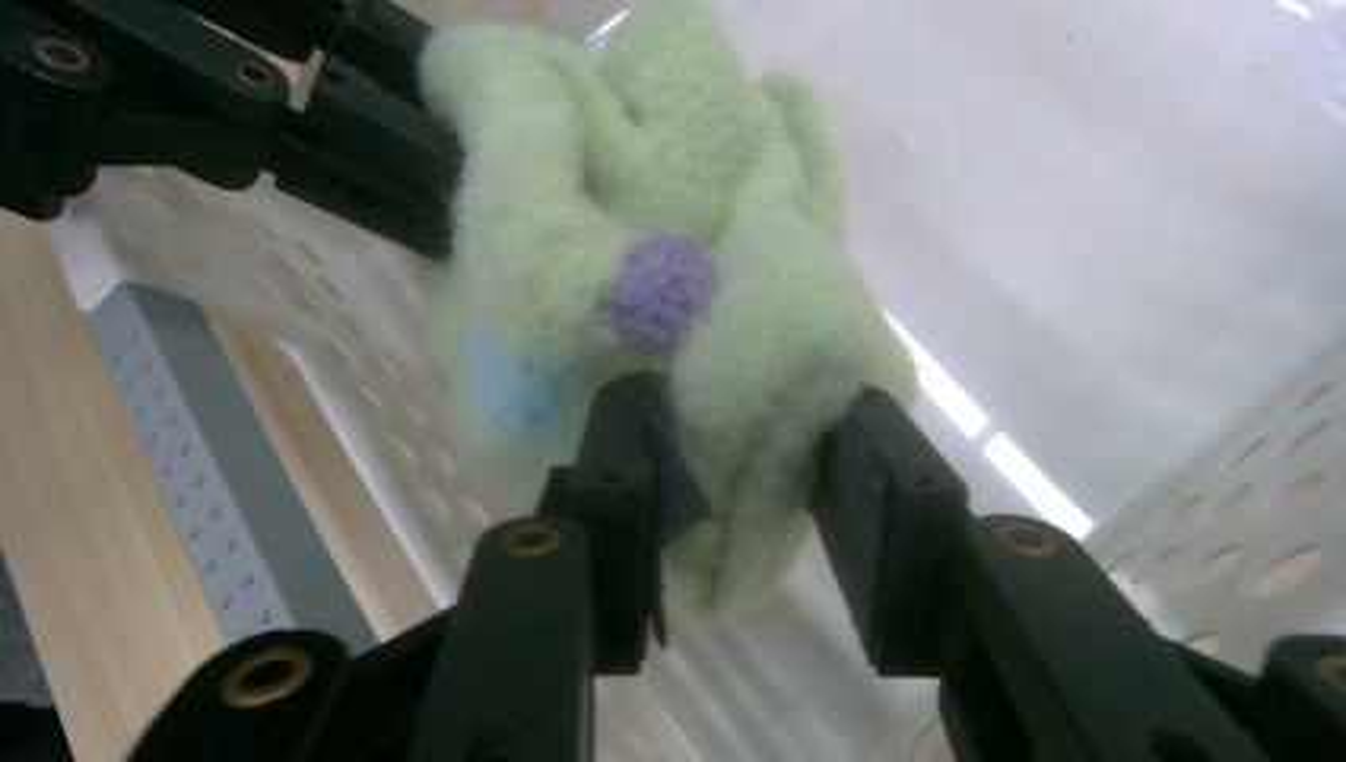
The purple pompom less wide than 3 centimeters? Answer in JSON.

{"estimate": true}

